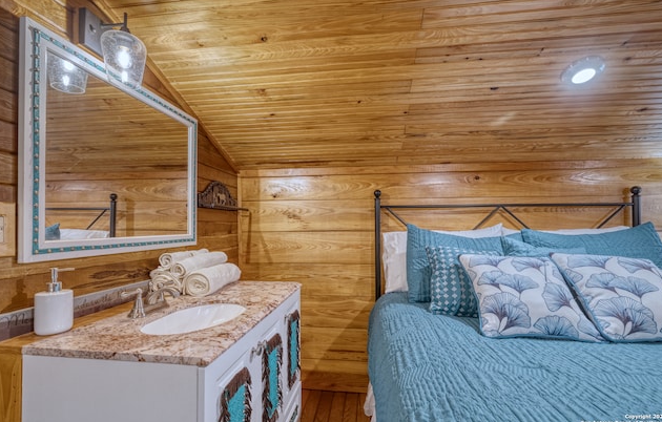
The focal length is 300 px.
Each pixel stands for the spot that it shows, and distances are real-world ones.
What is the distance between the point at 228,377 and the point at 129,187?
0.92 metres

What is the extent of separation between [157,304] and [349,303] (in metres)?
1.36

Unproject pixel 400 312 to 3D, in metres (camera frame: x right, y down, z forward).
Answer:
(0.34, 0.50, 1.49)

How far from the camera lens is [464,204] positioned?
6.97ft

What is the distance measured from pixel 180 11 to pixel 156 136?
1.86 ft

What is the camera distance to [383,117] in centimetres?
181

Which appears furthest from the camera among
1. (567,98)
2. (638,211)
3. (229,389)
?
(638,211)

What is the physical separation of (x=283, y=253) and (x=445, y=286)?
1206 millimetres

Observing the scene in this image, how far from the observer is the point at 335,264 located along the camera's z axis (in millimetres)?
2217

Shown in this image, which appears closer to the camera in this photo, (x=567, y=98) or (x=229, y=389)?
(x=229, y=389)

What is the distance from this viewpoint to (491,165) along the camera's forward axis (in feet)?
6.94

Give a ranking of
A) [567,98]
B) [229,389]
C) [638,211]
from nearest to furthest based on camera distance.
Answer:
[229,389]
[567,98]
[638,211]

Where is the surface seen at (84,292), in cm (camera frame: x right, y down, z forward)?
(-89, 30, 111)

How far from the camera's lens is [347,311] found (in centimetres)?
219

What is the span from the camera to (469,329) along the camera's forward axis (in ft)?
4.10

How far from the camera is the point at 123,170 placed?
1.28 m

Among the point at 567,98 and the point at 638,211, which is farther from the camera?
the point at 638,211

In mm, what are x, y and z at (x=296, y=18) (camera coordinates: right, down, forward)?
(-145, -820, 1300)

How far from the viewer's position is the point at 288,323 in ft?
4.73

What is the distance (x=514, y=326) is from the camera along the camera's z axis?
119 cm

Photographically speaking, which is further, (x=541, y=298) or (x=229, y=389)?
(x=541, y=298)

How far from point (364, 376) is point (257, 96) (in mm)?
1965

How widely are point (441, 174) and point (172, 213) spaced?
172 cm
